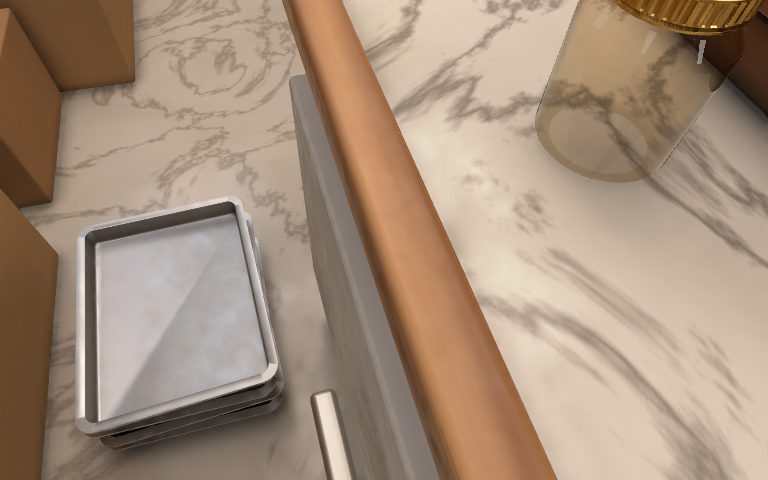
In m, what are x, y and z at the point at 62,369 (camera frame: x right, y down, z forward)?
(-0.655, 0.264, 1.020)

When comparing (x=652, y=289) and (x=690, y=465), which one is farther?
(x=652, y=289)

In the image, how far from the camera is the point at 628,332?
0.261 meters

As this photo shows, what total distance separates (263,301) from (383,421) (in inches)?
20.96

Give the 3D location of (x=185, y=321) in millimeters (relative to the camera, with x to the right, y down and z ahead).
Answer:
(-374, 153, 942)

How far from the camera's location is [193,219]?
106.9cm

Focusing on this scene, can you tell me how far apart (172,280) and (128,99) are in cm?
78.6

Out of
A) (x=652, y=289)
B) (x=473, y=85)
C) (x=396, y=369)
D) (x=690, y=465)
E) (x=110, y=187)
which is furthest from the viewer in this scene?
(x=110, y=187)

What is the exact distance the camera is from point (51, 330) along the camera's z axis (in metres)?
1.055

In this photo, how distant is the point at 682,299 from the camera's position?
274 mm

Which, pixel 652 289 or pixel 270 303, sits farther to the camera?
pixel 270 303

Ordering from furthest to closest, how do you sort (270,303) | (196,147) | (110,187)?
1. (196,147)
2. (110,187)
3. (270,303)

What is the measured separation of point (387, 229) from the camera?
0.255 meters

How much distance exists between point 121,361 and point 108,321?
90 mm

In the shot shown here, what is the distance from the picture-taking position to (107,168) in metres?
1.333

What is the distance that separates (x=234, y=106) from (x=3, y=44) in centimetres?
55.3

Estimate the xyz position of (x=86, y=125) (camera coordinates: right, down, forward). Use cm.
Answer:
(-84.6, -32.5, 142.2)

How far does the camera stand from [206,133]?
142.5 centimetres

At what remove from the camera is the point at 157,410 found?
808mm

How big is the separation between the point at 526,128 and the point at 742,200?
14.2 cm

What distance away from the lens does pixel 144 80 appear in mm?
1544

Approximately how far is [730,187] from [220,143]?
4.268 feet

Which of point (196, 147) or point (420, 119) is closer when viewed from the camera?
point (420, 119)
